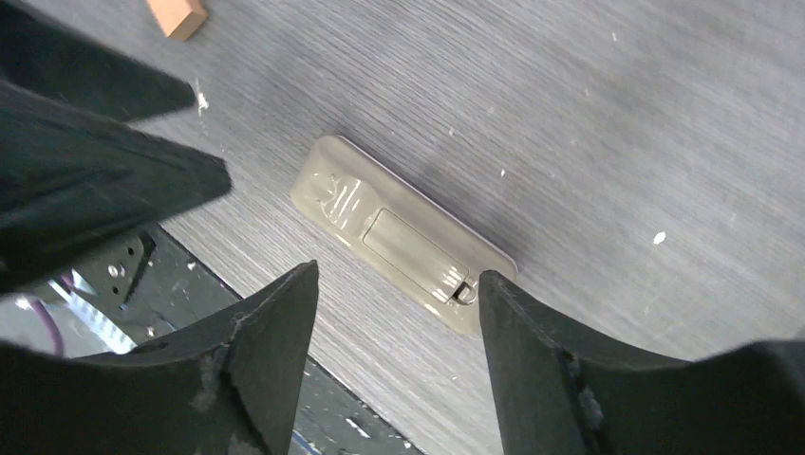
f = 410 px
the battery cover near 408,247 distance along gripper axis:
1.8 in
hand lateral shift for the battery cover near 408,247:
Right 0.2 in
